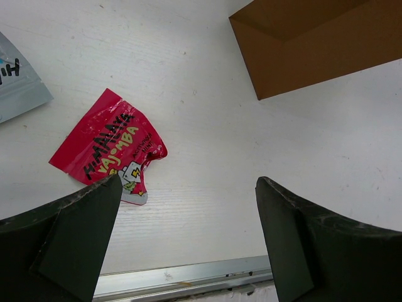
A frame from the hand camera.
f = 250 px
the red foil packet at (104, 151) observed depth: 23.3 cm
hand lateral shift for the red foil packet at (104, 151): left by 8.3 cm
